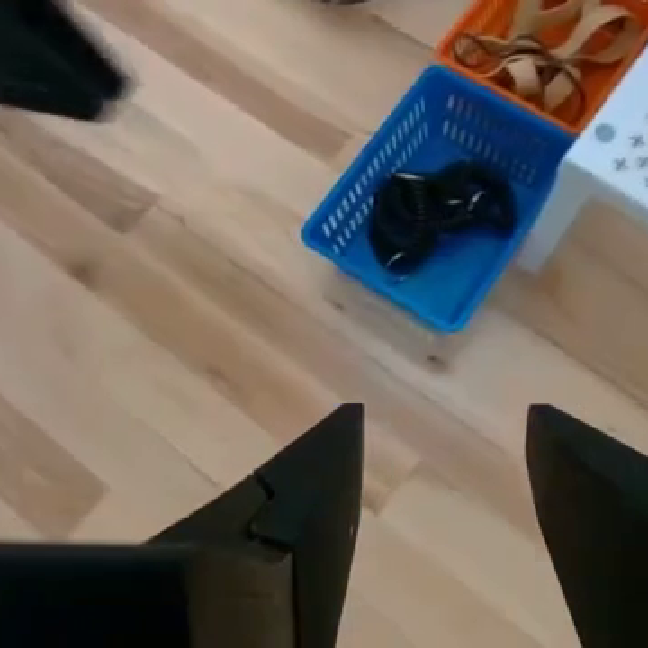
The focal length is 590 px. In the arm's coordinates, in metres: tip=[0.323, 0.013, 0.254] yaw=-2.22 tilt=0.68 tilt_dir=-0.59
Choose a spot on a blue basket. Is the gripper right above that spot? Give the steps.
Blue basket: pixel (452, 123)
Where the gripper would land: (427, 491)
Gap right in the image ≈ 0.019 m
Gap up in the image ≈ 0.249 m
Image right, in the arm's axes = (cos(yaw), sin(yaw)) = (cos(-2.22), sin(-2.22)) = (-0.605, -0.797)
Image up, in the arm's axes = (-sin(yaw), cos(yaw)) = (0.797, -0.605)
Move = gap right × image right + gap up × image up = 0.019 × (-0.605, -0.797) + 0.249 × (0.797, -0.605) = (0.187, -0.166) m
Goal = tip + move = (0.323, 0.013) + (0.187, -0.166) = (0.510, -0.153) m
Distance to move = √(0.187² + (-0.166)²) = 0.250 m
Lined up (within 0.02 m)? 0.250 ≥ 0.02, so no
